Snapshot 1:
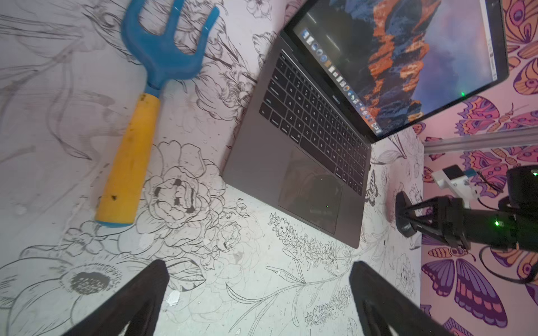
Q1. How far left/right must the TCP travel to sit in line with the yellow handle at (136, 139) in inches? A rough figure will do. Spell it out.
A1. Left four inches

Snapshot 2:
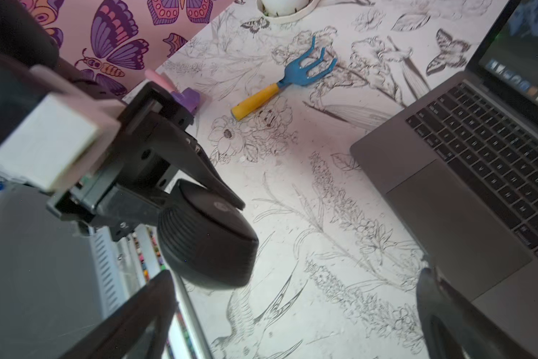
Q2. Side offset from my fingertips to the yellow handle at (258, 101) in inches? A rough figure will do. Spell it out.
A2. Left three inches

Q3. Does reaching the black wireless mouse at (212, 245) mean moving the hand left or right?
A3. Left

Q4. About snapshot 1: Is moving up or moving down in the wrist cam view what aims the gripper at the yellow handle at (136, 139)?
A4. Up

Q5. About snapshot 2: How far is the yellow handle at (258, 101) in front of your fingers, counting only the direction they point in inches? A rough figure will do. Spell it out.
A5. Sixteen inches

